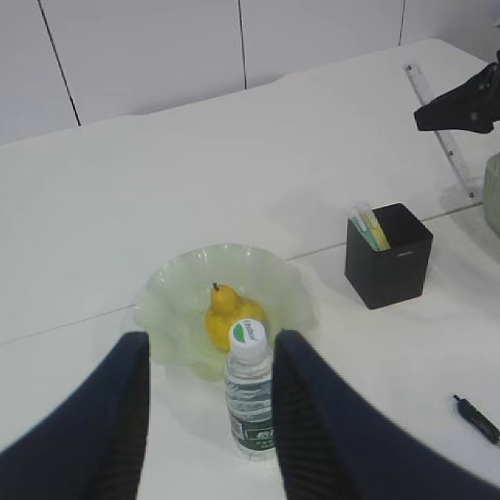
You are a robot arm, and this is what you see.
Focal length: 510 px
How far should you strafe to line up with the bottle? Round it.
4 cm right
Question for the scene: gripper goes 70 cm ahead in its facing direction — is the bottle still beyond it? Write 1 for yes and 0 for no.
0
